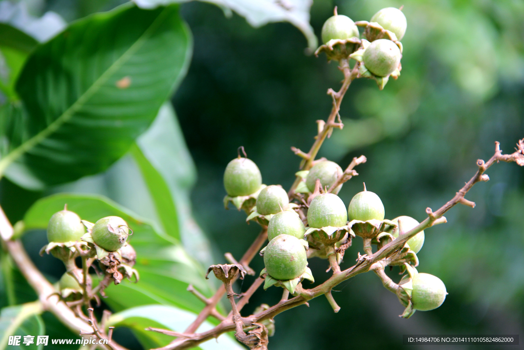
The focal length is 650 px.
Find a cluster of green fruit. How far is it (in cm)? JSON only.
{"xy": [323, 224], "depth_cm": 29.4}
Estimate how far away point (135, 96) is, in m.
0.489
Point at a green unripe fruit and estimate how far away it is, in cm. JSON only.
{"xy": [285, 258], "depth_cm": 28.3}
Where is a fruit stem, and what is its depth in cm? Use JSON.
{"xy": [329, 121], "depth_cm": 34.1}
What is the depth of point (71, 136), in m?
0.480
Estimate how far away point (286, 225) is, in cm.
29.5
